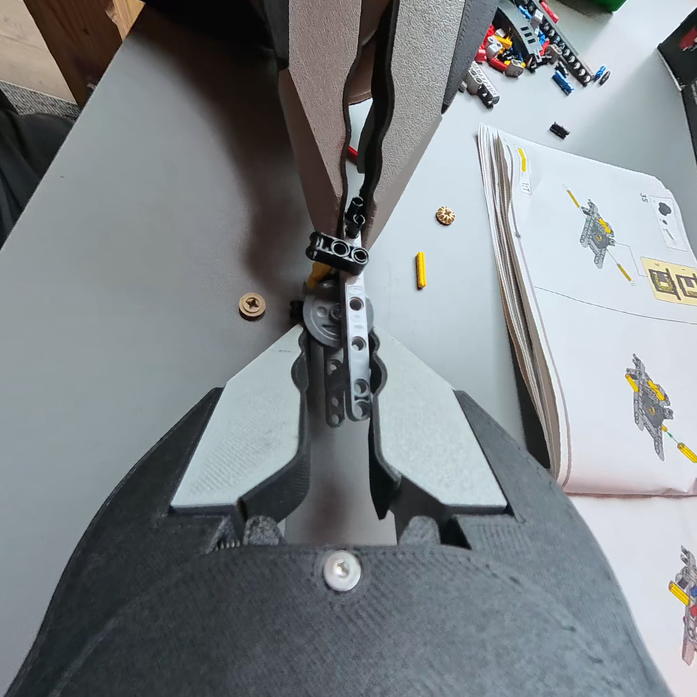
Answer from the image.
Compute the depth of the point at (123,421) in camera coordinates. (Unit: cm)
12.7 centimeters.
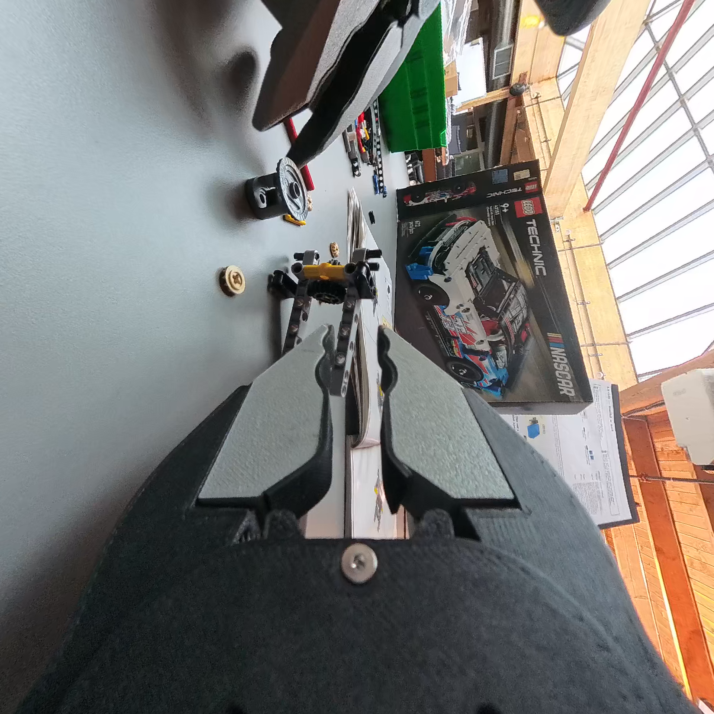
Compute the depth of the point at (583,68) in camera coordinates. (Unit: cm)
400.2 centimeters.
